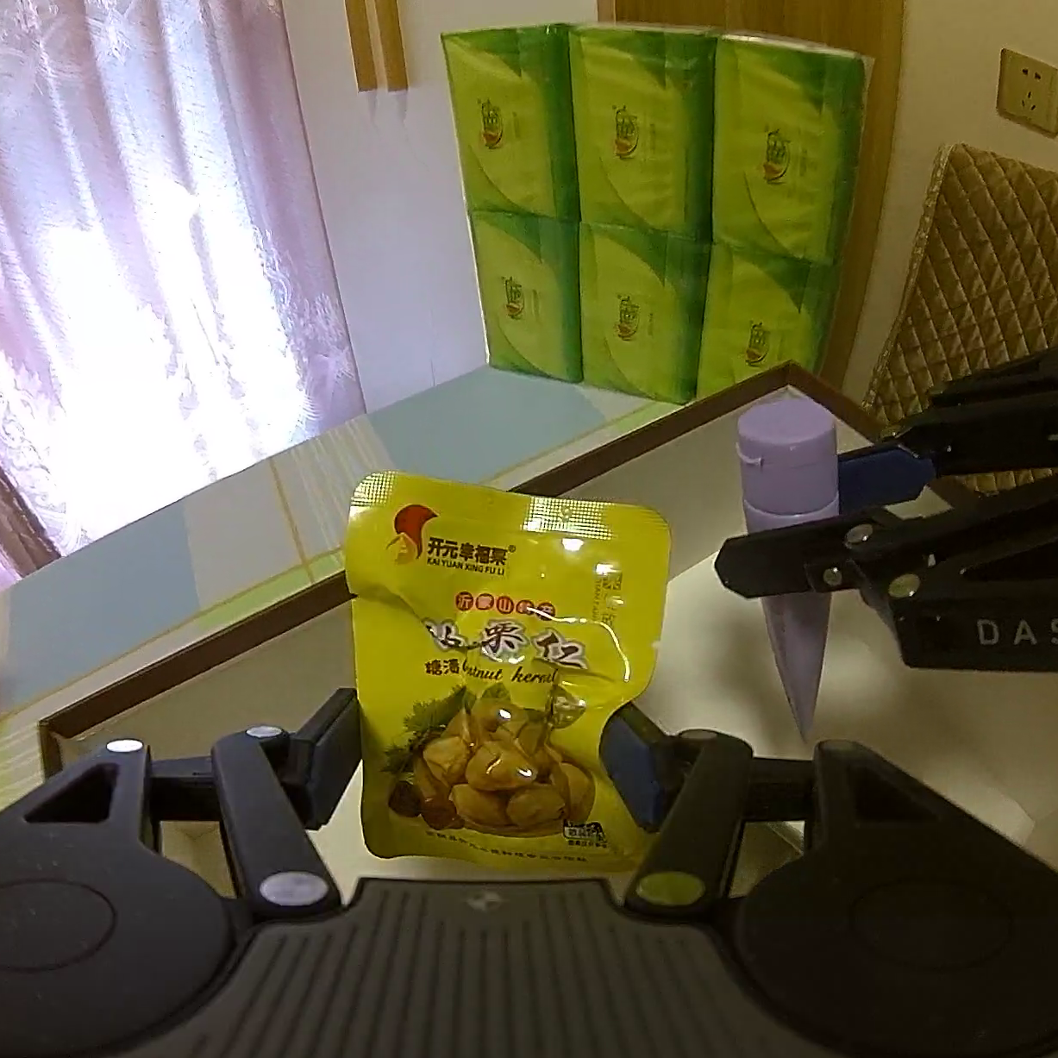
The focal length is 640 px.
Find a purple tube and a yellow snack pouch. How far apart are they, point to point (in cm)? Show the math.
Purple tube: at (785, 441), depth ~ 15.2 cm
Yellow snack pouch: at (507, 620), depth ~ 15.2 cm
Difference in the image plane ~ 8.5 cm
Depth difference = 15.2 - 15.2 = 0.0 cm
Straight-line distance = sqrt(difference in the image plane**2 + depth difference**2) = sqrt(8.5**2 + 0.0**2) = 8.5 cm
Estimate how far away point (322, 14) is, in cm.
65.1
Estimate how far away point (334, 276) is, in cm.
116.8
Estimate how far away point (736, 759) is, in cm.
9.0
